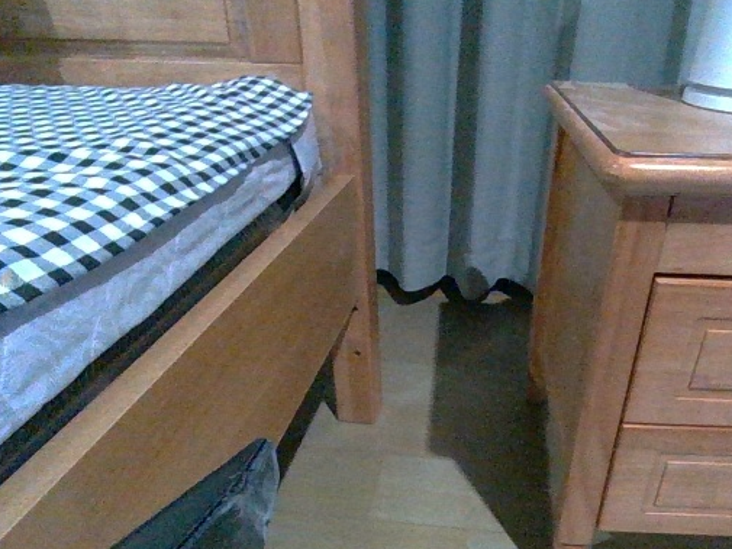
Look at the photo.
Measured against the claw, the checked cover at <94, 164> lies left.
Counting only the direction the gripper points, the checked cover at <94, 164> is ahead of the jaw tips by 10.8 inches.
